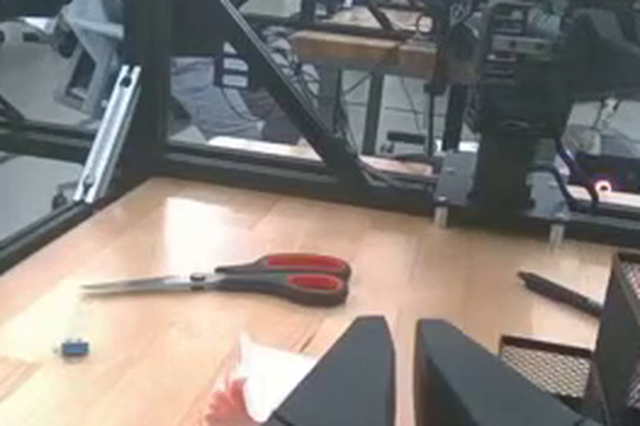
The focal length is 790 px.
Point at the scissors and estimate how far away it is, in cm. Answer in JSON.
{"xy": [302, 278], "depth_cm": 57.2}
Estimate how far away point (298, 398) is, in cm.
8.1
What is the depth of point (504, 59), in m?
0.573
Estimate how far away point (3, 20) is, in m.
0.831
